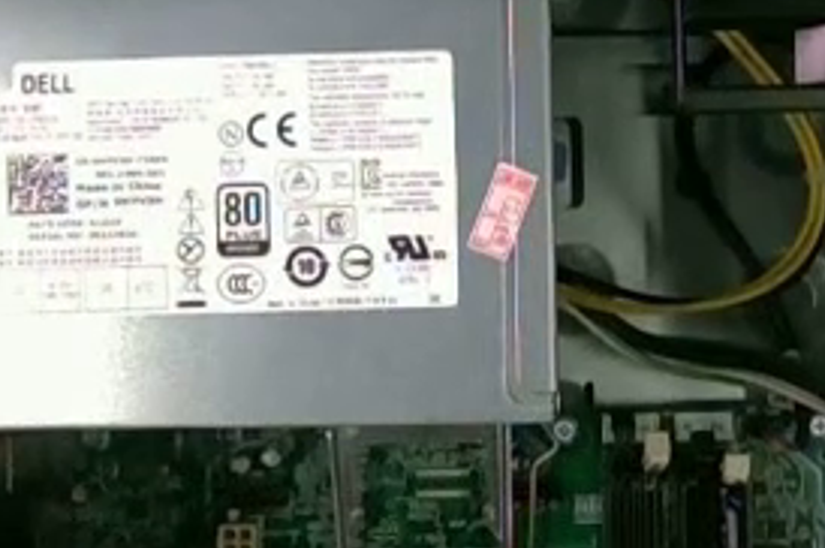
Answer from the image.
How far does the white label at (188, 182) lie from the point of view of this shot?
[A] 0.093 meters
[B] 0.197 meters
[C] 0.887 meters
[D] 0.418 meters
[B]

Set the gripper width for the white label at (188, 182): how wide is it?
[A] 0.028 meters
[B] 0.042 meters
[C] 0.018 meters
[B]

